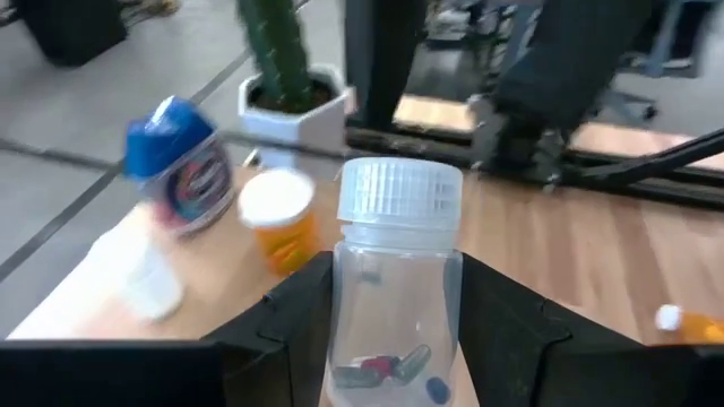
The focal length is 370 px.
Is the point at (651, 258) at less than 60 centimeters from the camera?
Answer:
Yep.
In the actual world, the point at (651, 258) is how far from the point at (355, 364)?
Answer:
My estimate is 50.4 centimeters.
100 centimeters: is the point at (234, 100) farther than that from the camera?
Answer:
Yep.
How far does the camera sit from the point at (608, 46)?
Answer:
The camera is 39.4 centimeters from the point at (608, 46).
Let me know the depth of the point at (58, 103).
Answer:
Maybe 222.8 centimeters.
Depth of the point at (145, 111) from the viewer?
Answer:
Looks like 216.4 centimeters.
